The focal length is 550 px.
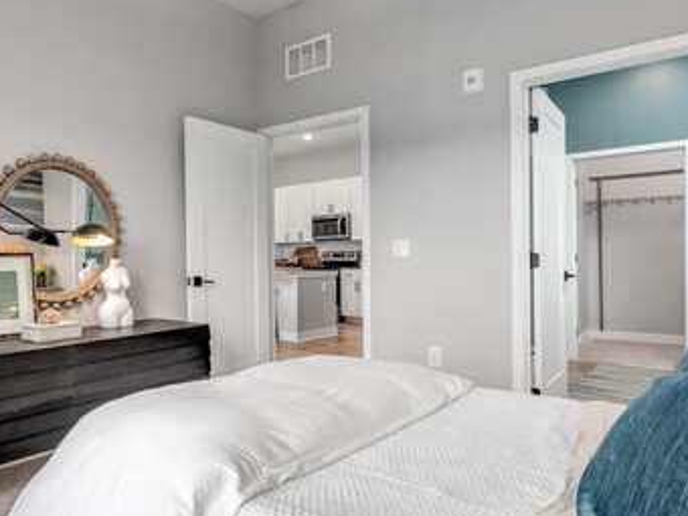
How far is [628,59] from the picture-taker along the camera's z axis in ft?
10.6

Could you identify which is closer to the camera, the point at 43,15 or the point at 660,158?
the point at 43,15

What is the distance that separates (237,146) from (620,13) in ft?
7.67

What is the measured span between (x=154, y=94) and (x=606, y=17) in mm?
2579

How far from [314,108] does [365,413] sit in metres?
3.03

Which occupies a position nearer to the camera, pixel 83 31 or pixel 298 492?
pixel 298 492

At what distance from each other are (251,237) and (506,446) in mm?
2948

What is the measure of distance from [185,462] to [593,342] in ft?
23.0

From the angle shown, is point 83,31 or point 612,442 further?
point 83,31

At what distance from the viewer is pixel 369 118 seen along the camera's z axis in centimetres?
390

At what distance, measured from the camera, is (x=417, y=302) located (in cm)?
374

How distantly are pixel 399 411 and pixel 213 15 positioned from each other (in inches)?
136

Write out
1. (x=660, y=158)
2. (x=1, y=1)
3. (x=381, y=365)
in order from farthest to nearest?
(x=660, y=158), (x=1, y=1), (x=381, y=365)

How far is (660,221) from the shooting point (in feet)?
24.7

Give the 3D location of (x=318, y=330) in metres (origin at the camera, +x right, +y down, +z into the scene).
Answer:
(-0.38, 0.93, 7.09)

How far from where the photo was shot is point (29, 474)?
7.92 feet

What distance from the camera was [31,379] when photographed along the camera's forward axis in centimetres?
219

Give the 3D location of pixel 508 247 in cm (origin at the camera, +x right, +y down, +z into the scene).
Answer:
(89, -5, 346)

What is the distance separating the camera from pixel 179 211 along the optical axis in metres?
3.66

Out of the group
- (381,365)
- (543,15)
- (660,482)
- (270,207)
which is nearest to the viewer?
(660,482)

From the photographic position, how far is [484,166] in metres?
3.54

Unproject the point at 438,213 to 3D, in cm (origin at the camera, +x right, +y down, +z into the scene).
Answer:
(54, -27, 368)

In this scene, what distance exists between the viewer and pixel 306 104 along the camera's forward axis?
13.7ft
